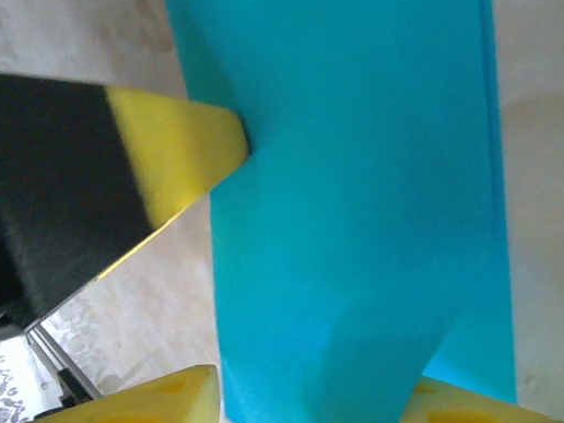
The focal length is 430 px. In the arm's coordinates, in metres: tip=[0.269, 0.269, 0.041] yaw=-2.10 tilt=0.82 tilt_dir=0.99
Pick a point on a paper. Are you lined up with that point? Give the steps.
Paper: at (356, 176)
Going straight down, the gripper lands at: (376, 328)
Offset right in the picture ≈ -0.010 m
Offset up in the picture ≈ 0.038 m
Picture right, in the arm's axes = (cos(yaw), sin(yaw)) = (cos(-2.10), sin(-2.10)) = (-0.505, -0.863)
Picture up, in the arm's axes = (-sin(yaw), cos(yaw)) = (0.863, -0.505)
Move = offset right × picture right + offset up × picture up = -0.010 × (-0.505, -0.863) + 0.038 × (0.863, -0.505) = (0.038, -0.011) m
New position = tip + move = (0.269, 0.269) + (0.038, -0.011) = (0.307, 0.258) m
Distance to move = √(0.038² + (-0.011)²) = 0.040 m
Lined up (within 0.02 m)? 0.040 ≥ 0.02, so no
